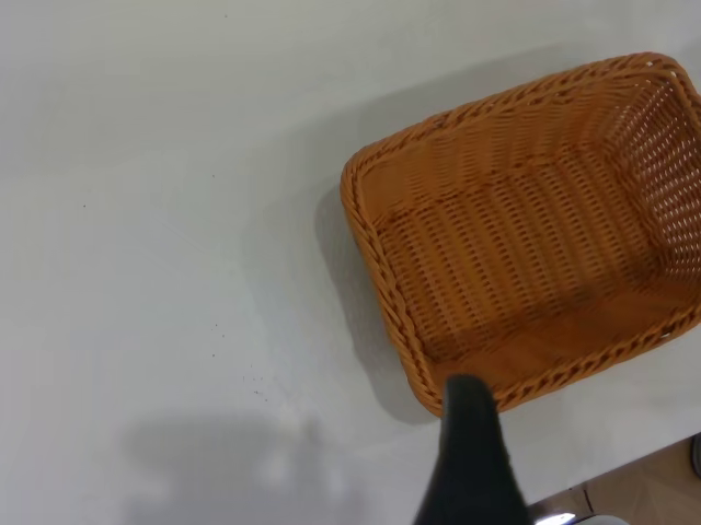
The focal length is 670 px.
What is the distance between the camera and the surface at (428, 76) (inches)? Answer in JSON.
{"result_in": 23.3}
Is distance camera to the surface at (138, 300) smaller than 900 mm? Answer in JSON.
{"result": true}
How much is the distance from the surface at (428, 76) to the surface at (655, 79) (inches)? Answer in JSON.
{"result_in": 7.2}
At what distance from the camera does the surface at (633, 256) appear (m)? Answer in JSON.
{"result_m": 0.568}
